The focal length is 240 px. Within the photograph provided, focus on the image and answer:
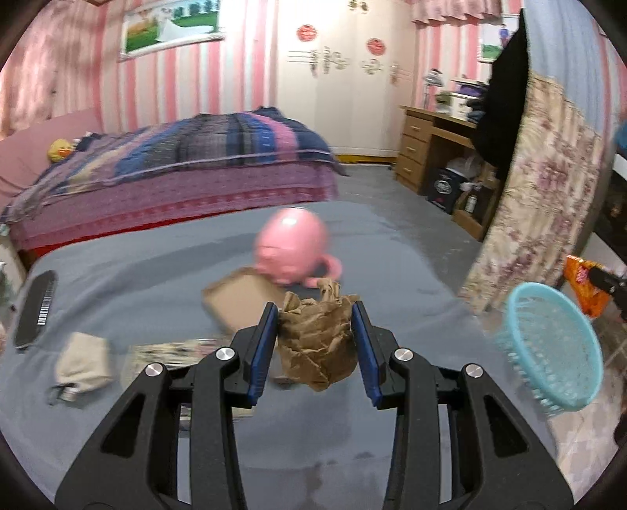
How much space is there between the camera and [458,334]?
228 millimetres

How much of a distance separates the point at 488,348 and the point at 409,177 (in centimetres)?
206.0

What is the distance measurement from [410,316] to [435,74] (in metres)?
2.243

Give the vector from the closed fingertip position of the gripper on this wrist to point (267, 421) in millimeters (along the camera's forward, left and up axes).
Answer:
(27, 37, -104)

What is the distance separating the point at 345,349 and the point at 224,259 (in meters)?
0.250

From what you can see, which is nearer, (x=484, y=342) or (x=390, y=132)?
(x=484, y=342)

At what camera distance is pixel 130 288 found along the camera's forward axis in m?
0.248

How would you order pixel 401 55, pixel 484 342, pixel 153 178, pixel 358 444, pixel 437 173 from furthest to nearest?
1. pixel 401 55
2. pixel 437 173
3. pixel 153 178
4. pixel 484 342
5. pixel 358 444

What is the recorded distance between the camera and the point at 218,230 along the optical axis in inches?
13.64

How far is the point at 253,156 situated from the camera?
921 mm

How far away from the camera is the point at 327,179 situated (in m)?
1.034

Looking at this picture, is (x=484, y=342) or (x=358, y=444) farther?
(x=484, y=342)

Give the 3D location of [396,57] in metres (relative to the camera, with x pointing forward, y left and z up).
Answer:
(1.926, -0.916, 2.113)

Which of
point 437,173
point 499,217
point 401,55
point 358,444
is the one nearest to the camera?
point 358,444

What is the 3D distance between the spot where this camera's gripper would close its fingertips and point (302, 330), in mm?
27

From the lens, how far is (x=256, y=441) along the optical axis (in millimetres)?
141

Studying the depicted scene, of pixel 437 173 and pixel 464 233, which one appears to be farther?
pixel 437 173

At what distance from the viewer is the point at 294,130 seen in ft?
3.406

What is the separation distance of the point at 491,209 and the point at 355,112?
1701mm

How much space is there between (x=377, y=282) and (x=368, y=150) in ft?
8.426

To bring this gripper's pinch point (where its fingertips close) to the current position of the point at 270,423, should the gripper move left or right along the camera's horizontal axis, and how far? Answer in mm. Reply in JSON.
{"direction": "left", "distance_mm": 34}

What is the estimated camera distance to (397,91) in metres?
2.177

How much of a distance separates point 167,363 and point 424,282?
0.314 m

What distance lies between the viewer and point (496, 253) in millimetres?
661

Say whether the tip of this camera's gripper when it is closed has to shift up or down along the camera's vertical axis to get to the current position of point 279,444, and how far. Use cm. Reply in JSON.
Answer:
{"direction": "down", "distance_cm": 11.7}

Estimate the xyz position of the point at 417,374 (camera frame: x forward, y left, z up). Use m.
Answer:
(0.063, -0.033, -0.039)

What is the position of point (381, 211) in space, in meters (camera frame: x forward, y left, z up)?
(1.620, -0.472, 0.265)
